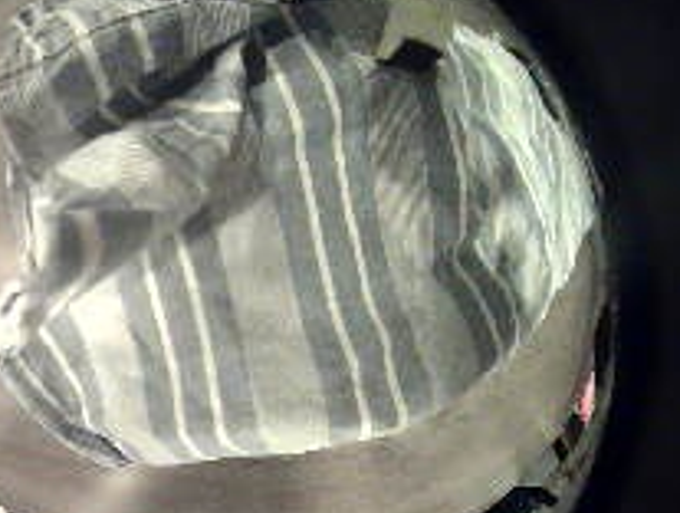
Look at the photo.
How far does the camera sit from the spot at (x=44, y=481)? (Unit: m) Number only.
0.040

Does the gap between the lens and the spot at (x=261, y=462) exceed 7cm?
Yes

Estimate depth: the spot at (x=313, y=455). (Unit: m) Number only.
0.112

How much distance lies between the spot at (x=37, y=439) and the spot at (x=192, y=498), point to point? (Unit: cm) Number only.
12.7

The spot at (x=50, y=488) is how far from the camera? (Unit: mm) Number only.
43

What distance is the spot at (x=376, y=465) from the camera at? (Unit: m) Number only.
0.129

